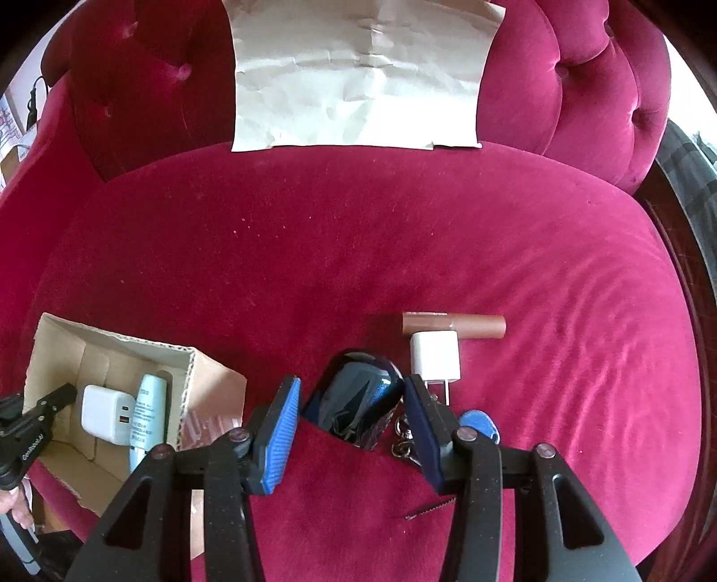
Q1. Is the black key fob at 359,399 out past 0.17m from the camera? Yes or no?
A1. no

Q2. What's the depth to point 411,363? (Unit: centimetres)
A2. I'd say 16.3cm.

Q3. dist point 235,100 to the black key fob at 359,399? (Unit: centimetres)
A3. approx 40.6cm

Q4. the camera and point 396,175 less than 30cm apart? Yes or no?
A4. yes

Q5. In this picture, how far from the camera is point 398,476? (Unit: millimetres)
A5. Looks like 150mm.

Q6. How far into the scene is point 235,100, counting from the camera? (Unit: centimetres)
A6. Around 27.6cm.

